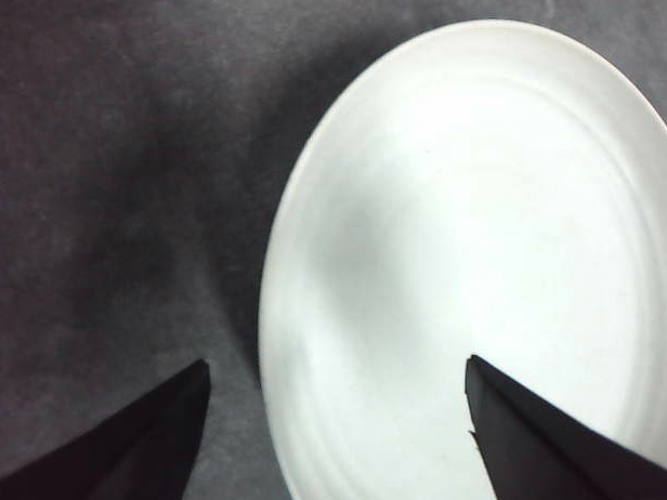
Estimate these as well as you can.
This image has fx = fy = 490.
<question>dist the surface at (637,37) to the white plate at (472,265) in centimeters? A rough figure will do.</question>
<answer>Roughly 15 centimeters</answer>
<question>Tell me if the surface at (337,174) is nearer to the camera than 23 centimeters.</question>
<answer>Yes</answer>
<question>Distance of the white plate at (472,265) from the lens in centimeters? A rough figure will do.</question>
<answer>Roughly 19 centimeters</answer>
